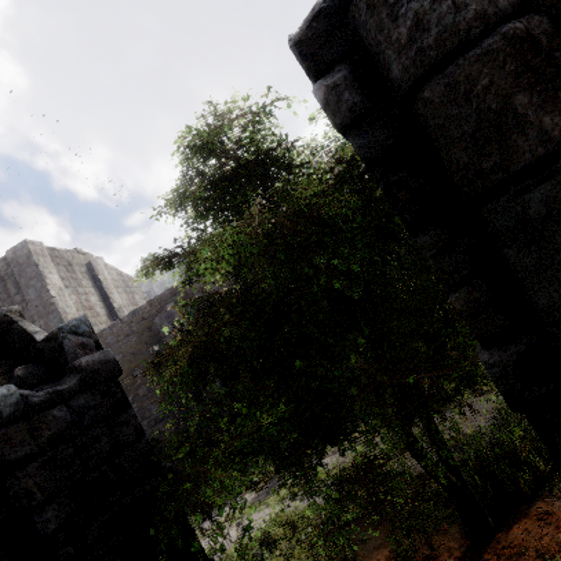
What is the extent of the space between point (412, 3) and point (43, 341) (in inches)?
182

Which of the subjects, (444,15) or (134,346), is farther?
(134,346)

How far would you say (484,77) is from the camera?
1.79 m

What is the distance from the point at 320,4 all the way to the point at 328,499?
4.03 metres

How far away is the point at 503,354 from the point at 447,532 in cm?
706

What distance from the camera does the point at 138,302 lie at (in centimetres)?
3114

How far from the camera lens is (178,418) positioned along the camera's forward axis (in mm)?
21079

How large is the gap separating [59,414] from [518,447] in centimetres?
764

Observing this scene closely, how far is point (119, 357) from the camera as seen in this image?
21.6 metres

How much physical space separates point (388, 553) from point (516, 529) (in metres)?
2.28

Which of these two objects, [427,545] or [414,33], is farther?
[427,545]

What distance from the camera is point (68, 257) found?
2557 cm

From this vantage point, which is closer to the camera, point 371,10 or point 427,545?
point 371,10

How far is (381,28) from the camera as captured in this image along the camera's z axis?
2010mm

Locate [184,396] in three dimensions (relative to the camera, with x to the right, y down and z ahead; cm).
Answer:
(-108, 127, 503)

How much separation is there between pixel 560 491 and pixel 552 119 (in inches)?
296

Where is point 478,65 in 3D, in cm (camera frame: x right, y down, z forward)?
(84, -91, 180)

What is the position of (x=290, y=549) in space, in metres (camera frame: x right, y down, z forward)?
(0.20, 5.79, 10.10)

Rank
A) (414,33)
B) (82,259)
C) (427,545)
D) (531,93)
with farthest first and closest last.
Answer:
(82,259), (427,545), (414,33), (531,93)

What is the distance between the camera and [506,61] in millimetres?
1765

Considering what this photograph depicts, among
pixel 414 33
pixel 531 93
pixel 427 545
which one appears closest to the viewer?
pixel 531 93

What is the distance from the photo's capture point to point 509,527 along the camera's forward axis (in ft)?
23.4

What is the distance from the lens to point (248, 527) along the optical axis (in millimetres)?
3949
